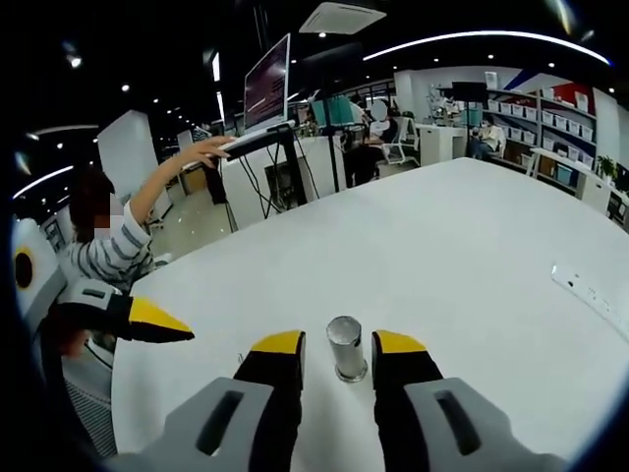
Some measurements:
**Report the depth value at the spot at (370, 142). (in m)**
2.090 m

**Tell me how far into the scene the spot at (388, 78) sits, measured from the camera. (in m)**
4.347 m

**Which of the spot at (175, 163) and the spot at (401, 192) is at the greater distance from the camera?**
The spot at (401, 192)

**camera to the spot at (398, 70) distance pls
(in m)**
4.034 m

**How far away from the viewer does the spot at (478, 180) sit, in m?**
0.454 m

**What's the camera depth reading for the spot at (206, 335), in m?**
0.181 m

